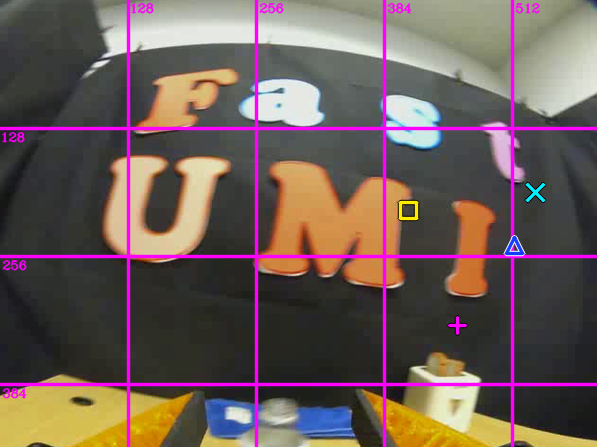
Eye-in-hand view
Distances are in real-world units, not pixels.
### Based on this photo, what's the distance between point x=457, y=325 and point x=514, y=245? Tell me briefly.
roughly 37.7 cm

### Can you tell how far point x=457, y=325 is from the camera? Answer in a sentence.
The camera is 68.9 cm from point x=457, y=325.

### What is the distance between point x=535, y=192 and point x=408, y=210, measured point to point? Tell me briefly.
roughly 65.7 cm

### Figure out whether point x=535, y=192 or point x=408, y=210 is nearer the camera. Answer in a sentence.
Point x=408, y=210 is nearer.

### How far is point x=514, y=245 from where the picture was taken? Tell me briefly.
Roughly 79.9 cm.

